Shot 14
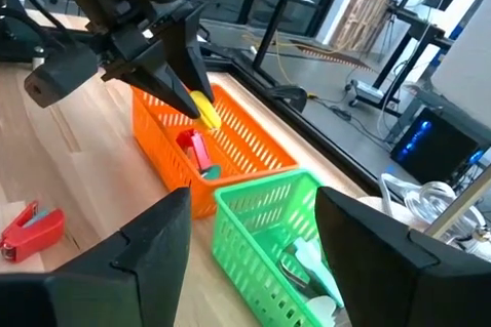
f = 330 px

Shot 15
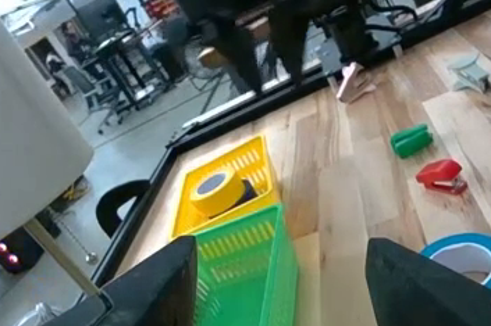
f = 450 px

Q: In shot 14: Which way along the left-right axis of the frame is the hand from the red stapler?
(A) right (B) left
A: A
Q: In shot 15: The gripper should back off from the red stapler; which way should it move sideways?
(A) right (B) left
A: B
